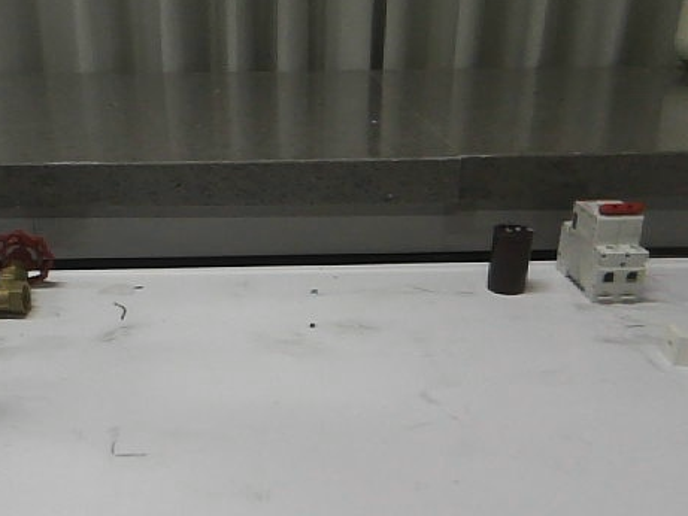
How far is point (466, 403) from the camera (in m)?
0.447
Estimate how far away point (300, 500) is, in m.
0.366
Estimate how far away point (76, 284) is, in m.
0.629
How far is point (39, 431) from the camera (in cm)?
42.7
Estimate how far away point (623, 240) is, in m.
0.566
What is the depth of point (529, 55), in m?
1.216
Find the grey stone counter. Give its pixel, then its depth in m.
(278, 163), 0.623 m
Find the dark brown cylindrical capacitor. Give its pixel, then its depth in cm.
(509, 246), 57.3 cm
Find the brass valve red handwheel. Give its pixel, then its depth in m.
(20, 258), 0.599 m
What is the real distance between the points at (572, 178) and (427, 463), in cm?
35.0
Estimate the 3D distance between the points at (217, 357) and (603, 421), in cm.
24.7
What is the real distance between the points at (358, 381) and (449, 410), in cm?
6.3
